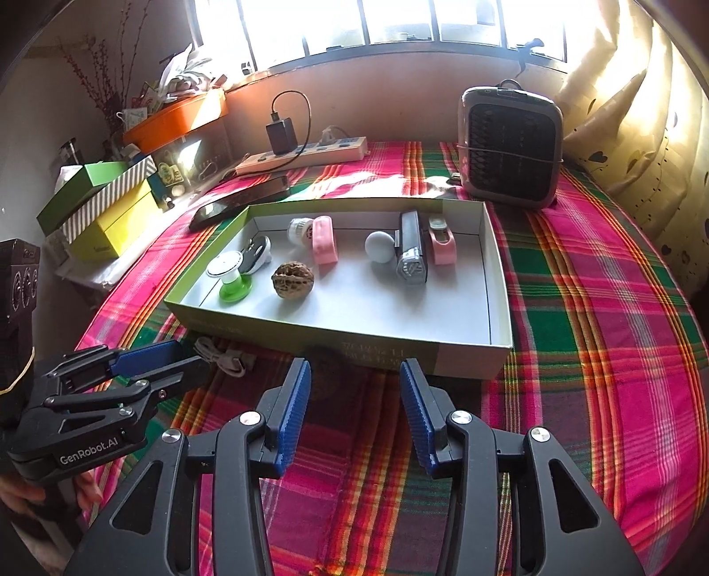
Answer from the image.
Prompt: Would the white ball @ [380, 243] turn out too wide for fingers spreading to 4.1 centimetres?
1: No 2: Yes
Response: 1

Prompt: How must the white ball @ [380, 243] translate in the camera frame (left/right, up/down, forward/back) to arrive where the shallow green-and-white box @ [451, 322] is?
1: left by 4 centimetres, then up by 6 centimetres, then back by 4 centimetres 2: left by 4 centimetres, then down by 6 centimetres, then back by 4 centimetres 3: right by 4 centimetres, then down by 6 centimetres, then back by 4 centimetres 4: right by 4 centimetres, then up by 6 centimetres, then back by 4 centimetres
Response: 3

